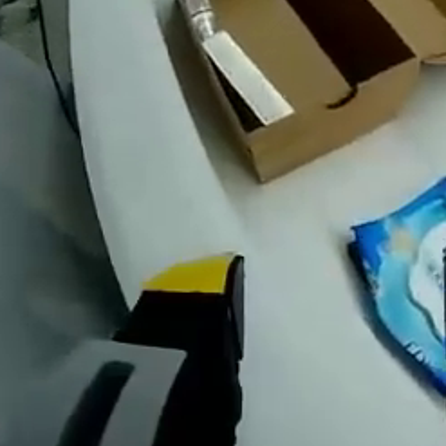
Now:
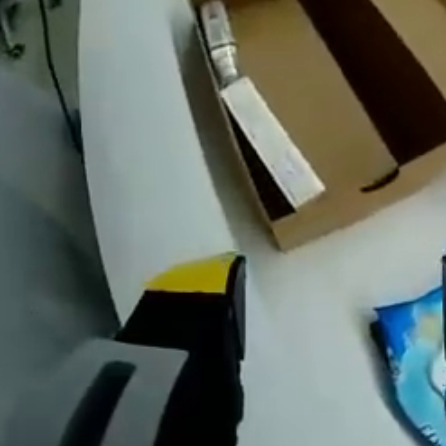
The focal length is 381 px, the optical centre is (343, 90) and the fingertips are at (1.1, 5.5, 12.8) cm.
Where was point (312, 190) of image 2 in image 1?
[282, 112]
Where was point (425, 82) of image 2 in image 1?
[381, 23]
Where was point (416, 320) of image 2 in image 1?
[389, 233]
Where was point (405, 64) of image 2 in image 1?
[362, 10]
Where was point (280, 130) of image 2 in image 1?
[254, 69]
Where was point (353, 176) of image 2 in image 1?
[317, 99]
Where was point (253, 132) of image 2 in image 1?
[229, 70]
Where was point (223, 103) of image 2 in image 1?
[203, 51]
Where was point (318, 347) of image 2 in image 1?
[300, 269]
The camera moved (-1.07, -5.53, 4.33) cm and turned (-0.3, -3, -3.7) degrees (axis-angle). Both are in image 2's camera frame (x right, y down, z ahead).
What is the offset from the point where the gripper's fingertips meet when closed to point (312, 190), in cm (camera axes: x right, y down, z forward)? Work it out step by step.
Match in image 1: (282, 112)
Lens distortion: small
With the camera's turn undone = (282, 112) rotated by (0.3, 3, 3.7) degrees = (301, 107)
Shift in y = 107 - 190 = -83 px
Pixels from centre = 107 - 90 = 17 px
Depth = (focal length · move down - pixels from centre · move ahead) / shift = (381 · (-5.53) - 17 · 4.33) / (-83) = (-2106.93 - 73.61) / (-83) = -2180.54 / (-83) = 26.3 cm
Right of the camera ≈ -2.2 cm
Down from the camera ≈ 7.1 cm
Offset = (right, down, depth) - fingertips = (-2.2, 7.1, 26.3) - (1.1, 5.5, 12.8) = (-3.3, 1.6, 13.5) cm
Between the fingers? no
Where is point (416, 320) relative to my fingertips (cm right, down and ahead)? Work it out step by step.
Match in image 1: (389, 233)
Lens distortion: too large to triangulate
Depth ≈ 23.7 cm
Right of the camera ≈ 5.3 cm
Down from the camera ≈ 16.7 cm
Offset = (right, down, depth) - fingertips = (5.3, 16.7, 23.7) - (1.1, 5.5, 12.8) = (4.2, 11.2, 10.9) cm
Between the fingers? no
